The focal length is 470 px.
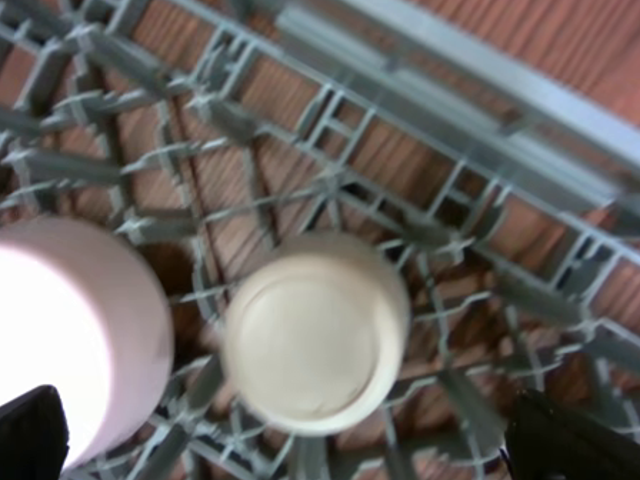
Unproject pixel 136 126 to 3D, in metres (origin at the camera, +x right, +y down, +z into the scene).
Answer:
(-0.102, -0.063, 0.249)

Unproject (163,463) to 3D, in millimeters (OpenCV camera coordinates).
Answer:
(-81, 117, 234)

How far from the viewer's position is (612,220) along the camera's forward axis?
0.242 meters

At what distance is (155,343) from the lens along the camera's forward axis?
0.201 m

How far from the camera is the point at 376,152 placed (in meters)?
0.252

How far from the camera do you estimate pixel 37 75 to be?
0.238m

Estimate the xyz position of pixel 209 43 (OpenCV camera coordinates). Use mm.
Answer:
(-59, -105, 243)

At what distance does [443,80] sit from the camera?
0.186 metres

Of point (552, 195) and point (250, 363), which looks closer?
point (250, 363)

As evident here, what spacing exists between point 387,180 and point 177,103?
0.121 m

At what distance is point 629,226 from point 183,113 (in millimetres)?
231

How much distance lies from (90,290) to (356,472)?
167mm

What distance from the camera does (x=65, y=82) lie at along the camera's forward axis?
0.807 ft

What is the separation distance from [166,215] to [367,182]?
0.349ft

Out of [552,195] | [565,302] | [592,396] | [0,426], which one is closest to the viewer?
[0,426]

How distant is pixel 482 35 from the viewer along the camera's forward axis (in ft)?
0.848

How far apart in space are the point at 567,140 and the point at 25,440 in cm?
19.7

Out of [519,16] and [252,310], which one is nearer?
[252,310]

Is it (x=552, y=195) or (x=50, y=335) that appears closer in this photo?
(x=50, y=335)

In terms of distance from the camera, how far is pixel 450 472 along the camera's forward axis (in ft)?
0.857

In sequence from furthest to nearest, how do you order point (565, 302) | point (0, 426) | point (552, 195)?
1. point (552, 195)
2. point (565, 302)
3. point (0, 426)

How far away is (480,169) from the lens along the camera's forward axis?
24.6 cm

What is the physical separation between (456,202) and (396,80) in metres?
0.082
